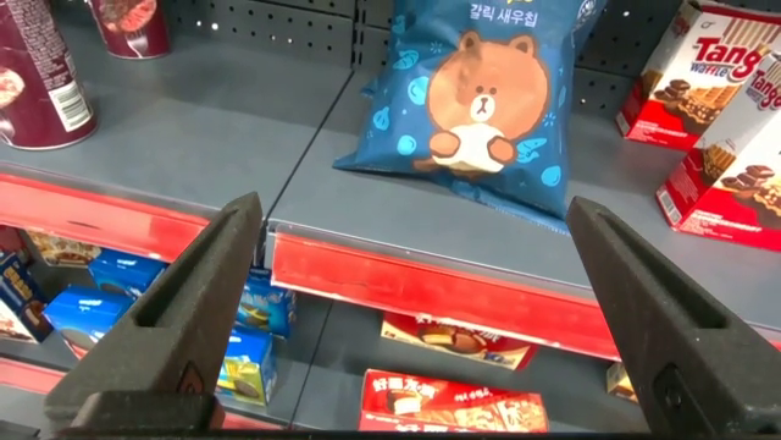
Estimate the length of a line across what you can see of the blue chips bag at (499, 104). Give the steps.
Real size ≈ 14.6 cm
Endpoints: (377, 87), (567, 114)
Size in pixels = √((567 - 377)² + (114 - 87)²) = 192 px
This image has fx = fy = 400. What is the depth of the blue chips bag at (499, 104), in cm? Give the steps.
Distance = focal length × real size / size in pixels = 400 × 14.6 / 192 = 30.4 cm
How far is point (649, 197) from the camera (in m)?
0.383
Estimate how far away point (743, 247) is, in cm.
34.2
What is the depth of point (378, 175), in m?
0.352
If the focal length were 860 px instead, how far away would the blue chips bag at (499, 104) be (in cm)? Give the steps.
Distance = focal length × real size / size in pixels = 860 × 14.6 / 192 = 65.4 cm
